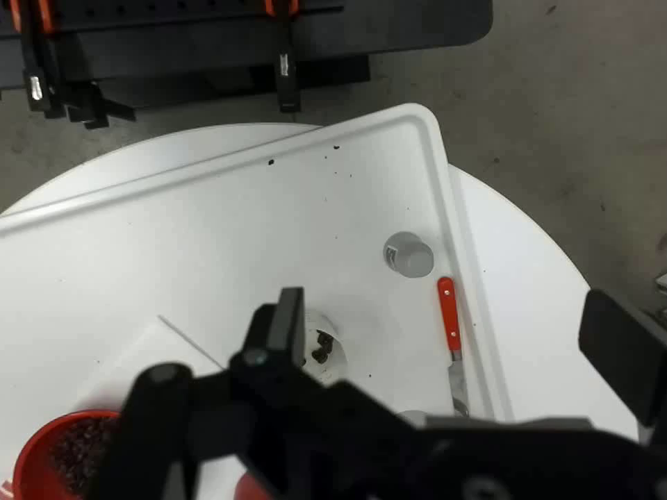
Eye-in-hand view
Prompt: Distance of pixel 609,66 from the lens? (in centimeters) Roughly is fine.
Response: about 131 centimeters

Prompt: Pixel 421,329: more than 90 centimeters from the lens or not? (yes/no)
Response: no

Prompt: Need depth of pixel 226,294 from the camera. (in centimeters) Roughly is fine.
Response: about 56 centimeters

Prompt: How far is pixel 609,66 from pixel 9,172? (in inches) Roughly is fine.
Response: about 61 inches

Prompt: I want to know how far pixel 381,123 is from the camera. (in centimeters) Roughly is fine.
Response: about 54 centimeters

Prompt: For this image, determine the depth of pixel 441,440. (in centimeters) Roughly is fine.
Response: about 9 centimeters

